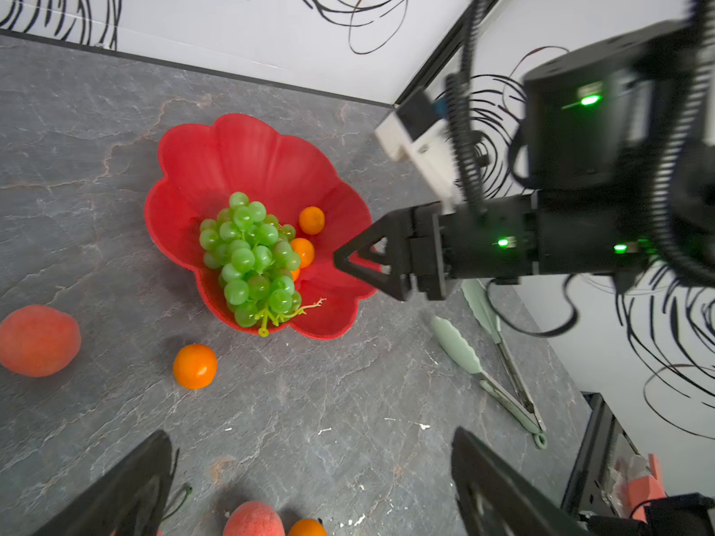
Quick check: width of the loose orange (centimetres)? Roughly is fine. approx. 3 cm
Camera-to-loose orange range (centimetres)? Roughly is fine. approx. 23 cm
